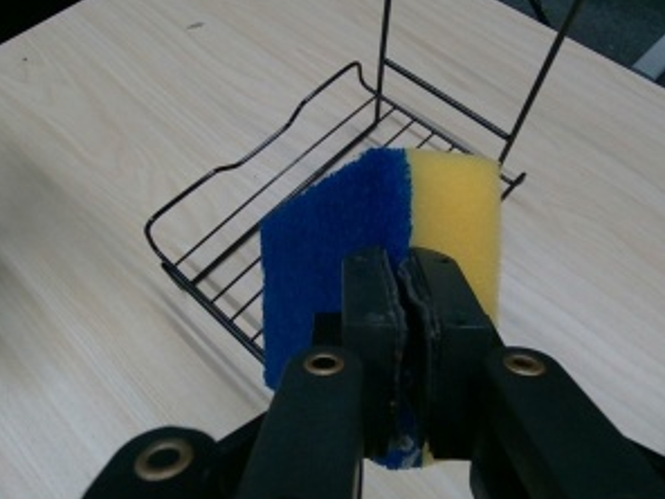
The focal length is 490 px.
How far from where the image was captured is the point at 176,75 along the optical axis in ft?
1.413

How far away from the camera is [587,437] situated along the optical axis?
0.180 feet

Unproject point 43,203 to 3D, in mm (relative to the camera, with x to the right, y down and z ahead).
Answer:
(-215, -34, 372)

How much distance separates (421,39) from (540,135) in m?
0.143

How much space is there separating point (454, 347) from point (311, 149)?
323 mm

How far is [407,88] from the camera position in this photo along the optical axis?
0.410 m

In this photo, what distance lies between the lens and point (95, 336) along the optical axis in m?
0.318

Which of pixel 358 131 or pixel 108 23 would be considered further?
pixel 108 23

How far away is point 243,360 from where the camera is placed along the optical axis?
0.304 meters

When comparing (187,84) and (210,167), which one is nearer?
(210,167)

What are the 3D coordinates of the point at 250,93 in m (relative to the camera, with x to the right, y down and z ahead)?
(-0.068, -0.131, 0.415)

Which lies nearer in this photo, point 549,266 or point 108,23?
point 549,266

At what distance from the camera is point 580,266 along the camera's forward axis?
0.323m

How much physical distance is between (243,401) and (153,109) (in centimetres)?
25.7

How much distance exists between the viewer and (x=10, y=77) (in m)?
0.440

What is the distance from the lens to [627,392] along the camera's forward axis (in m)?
0.282

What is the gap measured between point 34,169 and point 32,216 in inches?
1.76
